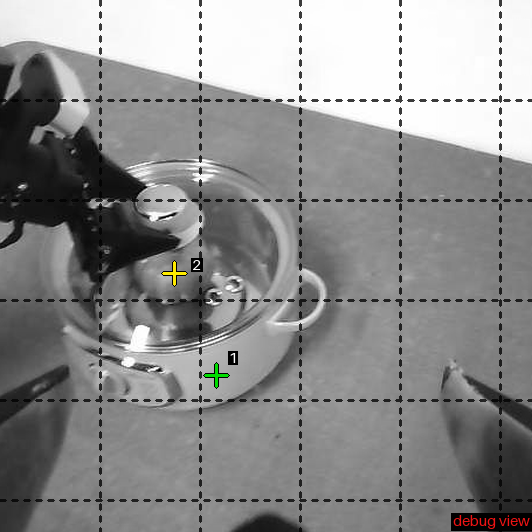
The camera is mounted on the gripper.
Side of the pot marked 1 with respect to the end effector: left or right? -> left
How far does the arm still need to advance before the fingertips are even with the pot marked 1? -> 30 cm
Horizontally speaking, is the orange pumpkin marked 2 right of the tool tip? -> no
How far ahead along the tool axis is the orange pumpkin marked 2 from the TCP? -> 38 cm
